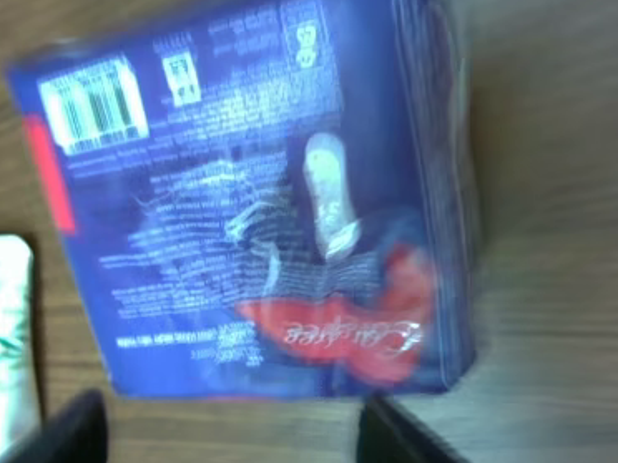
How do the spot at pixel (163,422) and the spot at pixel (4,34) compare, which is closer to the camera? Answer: The spot at pixel (4,34) sits closer.
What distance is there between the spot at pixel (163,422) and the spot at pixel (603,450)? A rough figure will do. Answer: That's roughly 18cm.
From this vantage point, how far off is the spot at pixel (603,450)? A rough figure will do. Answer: Maybe 21cm.
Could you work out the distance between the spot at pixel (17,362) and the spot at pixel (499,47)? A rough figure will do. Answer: I'd say 23cm.
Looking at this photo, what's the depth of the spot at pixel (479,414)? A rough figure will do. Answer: I'd estimate 21cm.
